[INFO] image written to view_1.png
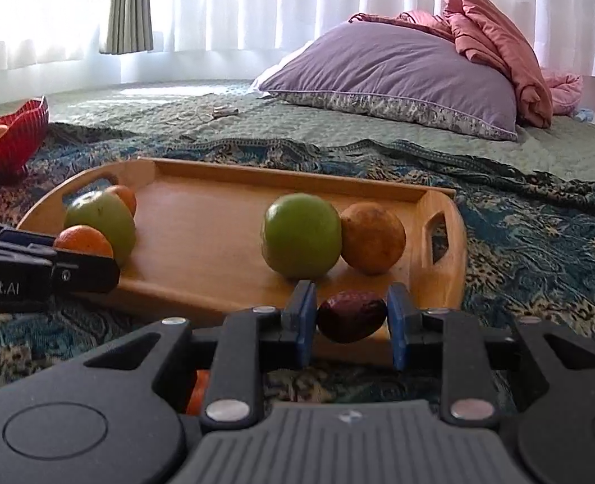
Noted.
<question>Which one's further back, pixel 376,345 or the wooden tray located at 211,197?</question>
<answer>From the camera's viewpoint, the farther of pixel 376,345 and the wooden tray located at 211,197 is the wooden tray located at 211,197.</answer>
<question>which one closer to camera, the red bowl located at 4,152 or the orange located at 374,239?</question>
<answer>For the red bowl located at 4,152 versus the orange located at 374,239, closer to the camera is the orange.</answer>
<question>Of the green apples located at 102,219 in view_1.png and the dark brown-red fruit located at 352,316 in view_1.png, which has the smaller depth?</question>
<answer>Looking at the green apples located at 102,219 in view_1.png and the dark brown-red fruit located at 352,316 in view_1.png, what sits nearer the lens is the dark brown-red fruit.</answer>
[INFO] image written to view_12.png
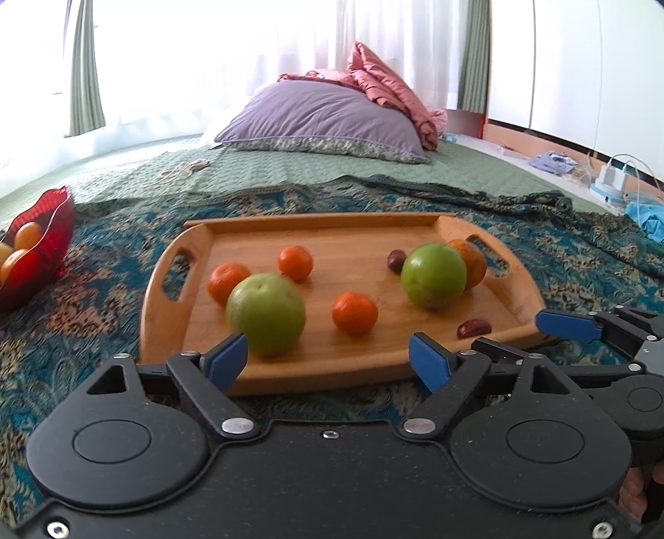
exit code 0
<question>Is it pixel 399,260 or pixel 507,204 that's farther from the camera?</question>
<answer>Of pixel 399,260 and pixel 507,204, the more distant from the viewpoint is pixel 507,204.</answer>
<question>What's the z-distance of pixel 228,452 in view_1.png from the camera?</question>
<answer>Measured from the camera, pixel 228,452 in view_1.png is 52 mm away.</answer>
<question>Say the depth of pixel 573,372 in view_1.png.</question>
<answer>Pixel 573,372 in view_1.png sits 60 mm from the camera.</answer>
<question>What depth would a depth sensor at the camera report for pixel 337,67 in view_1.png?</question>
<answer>The camera is separated from pixel 337,67 in view_1.png by 999 mm.</answer>
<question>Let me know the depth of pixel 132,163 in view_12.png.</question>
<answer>The range from the camera to pixel 132,163 in view_12.png is 918 mm.</answer>
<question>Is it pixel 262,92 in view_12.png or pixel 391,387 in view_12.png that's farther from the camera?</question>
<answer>Between pixel 262,92 in view_12.png and pixel 391,387 in view_12.png, the more distant from the lens is pixel 262,92 in view_12.png.</answer>
